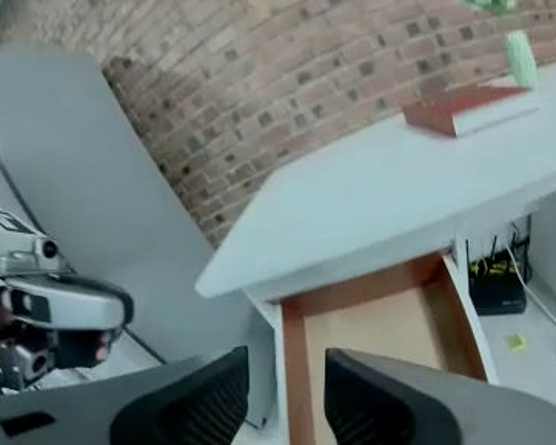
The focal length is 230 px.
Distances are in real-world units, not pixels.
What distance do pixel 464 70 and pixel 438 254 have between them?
75.4 cm

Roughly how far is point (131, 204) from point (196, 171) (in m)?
0.314

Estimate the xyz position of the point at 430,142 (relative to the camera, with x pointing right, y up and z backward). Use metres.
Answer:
(0.270, 0.145, -0.357)

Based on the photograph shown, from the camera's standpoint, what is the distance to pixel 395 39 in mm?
595

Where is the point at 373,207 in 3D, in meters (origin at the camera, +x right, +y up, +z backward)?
(0.120, 0.020, -0.278)

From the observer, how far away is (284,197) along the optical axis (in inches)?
19.76

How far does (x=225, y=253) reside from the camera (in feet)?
1.278

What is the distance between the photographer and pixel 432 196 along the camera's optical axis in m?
0.232

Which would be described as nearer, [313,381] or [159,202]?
[313,381]

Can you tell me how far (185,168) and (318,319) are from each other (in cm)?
78.1

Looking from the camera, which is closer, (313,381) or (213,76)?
(313,381)

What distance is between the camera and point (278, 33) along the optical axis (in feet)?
2.115

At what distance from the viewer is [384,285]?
0.388 m

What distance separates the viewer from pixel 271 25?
0.635 meters

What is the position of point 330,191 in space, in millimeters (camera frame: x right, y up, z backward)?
(92, 54, -398)

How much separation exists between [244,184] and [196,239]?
0.292 m

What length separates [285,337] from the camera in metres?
0.377

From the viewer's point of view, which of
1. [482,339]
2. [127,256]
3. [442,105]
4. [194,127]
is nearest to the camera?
[482,339]

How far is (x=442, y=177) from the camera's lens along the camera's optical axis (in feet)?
0.819

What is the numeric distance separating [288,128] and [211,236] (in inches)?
23.08

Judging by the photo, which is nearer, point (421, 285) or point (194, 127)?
point (421, 285)

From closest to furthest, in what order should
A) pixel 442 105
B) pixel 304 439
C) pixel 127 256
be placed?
pixel 304 439, pixel 442 105, pixel 127 256

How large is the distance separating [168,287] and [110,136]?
54.6cm
